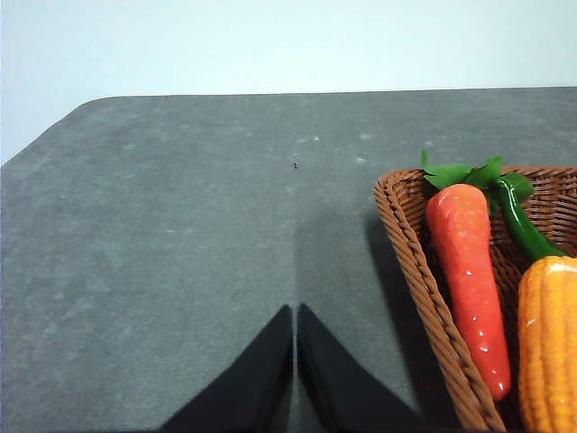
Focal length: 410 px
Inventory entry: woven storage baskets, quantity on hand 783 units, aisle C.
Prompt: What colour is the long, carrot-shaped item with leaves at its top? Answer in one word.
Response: Red

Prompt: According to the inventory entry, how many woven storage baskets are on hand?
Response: There are 783 units on hand.

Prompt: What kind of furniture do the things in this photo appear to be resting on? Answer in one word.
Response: Table

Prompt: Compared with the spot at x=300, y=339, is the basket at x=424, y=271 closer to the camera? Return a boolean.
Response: False

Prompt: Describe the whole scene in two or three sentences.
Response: A brown woven basket sits at the right side of a dark grey surface, holding a long red vegetable-like item with green leaves, a thin green pepper-like item and a yellow-orange ridged item that resembles corn. The rest of the surface is mostly bare, with a pale background behind it. A dark, pointed shape is visible at the bottom centre of the view.

